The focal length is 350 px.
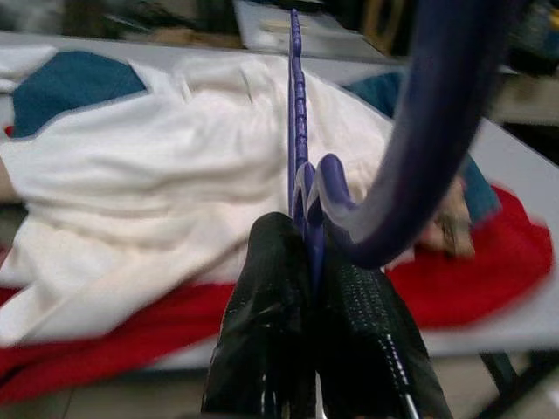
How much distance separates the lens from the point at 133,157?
0.25 metres

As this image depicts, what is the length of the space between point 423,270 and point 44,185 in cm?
26.8

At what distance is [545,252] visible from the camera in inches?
10.74

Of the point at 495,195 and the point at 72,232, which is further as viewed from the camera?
the point at 495,195

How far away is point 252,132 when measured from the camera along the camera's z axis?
0.934 ft

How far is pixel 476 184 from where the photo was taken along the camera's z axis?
323 mm

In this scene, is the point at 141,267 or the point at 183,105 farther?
the point at 183,105

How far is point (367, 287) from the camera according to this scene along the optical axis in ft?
0.20

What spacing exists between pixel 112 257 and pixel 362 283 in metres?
0.19

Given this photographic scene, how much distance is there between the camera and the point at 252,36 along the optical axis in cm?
87.0

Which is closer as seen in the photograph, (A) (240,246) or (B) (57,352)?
(B) (57,352)

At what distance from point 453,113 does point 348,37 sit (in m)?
1.03

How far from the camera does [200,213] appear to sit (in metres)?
0.25

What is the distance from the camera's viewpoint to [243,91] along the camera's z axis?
33.2 centimetres

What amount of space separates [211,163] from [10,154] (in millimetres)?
140

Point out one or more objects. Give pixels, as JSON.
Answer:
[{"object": "hanger", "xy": [299, 148]}]

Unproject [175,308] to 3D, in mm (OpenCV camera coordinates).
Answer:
(-63, 61, 212)

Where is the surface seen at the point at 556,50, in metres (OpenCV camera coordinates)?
(0.687, -0.389, 0.872)
